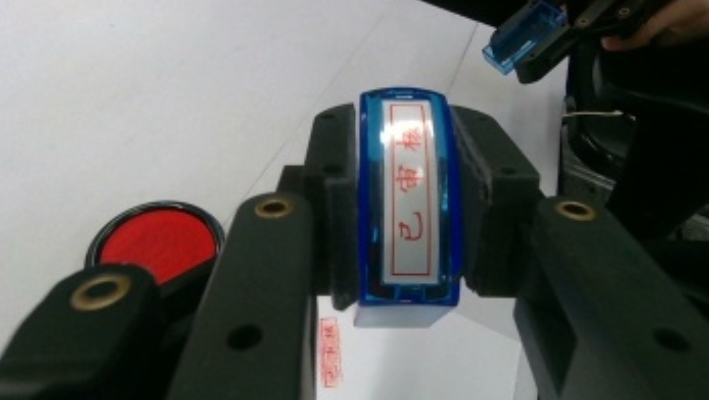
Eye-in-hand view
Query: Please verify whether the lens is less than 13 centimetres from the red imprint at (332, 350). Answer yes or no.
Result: no
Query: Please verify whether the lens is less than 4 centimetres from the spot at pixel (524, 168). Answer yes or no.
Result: no
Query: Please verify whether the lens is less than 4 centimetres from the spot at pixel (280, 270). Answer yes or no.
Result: no
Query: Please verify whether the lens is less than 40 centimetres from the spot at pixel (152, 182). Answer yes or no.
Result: yes
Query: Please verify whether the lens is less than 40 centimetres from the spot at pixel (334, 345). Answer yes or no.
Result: yes
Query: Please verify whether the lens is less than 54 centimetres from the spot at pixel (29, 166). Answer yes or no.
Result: yes
